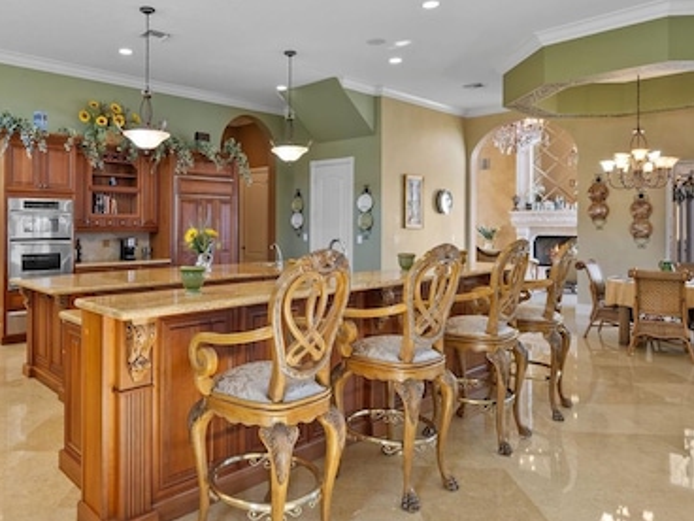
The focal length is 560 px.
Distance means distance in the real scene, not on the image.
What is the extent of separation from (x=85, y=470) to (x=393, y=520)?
1383mm

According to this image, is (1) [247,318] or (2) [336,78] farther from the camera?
(2) [336,78]

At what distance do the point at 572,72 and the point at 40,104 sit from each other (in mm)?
5573

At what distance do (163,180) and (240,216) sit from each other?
55.2 inches

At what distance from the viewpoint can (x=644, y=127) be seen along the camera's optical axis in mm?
8006

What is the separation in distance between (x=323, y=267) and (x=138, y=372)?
0.89m

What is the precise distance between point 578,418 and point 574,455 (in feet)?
2.37

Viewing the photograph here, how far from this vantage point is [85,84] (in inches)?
244

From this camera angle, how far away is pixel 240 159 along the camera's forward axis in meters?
7.54

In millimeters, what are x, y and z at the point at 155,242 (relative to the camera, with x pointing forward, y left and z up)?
(6994, 2525, 237)

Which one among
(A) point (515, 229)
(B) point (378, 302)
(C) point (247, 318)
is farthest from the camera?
(A) point (515, 229)

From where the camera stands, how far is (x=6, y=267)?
5368 millimetres

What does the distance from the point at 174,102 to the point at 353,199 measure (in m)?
2.86

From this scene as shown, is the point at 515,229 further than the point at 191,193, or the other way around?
the point at 515,229

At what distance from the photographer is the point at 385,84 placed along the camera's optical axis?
24.4 feet

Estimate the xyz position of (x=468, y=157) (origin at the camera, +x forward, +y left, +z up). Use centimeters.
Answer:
(954, -194, 172)

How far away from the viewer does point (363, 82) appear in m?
7.28

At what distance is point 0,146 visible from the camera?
17.6 feet

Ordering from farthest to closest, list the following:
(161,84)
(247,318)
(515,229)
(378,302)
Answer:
(515,229), (161,84), (378,302), (247,318)

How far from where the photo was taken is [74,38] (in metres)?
5.11

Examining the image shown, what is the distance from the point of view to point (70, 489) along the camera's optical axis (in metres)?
2.64

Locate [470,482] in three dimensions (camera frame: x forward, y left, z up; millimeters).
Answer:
(3078, -608, -1134)

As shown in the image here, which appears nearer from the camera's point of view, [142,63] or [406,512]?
[406,512]
